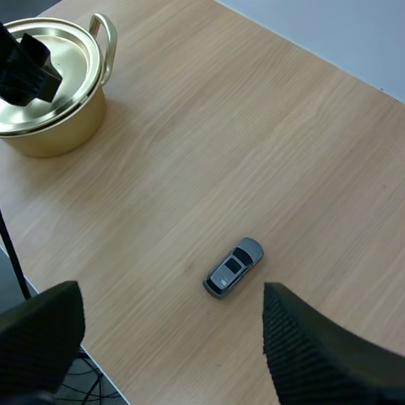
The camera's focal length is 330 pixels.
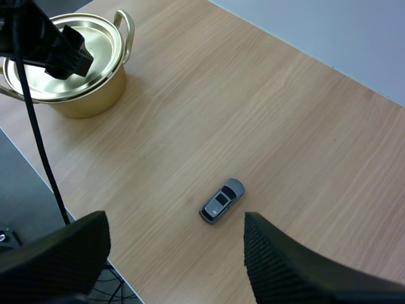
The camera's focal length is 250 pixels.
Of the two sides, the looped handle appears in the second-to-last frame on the left.
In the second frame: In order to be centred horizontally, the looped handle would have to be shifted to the right.
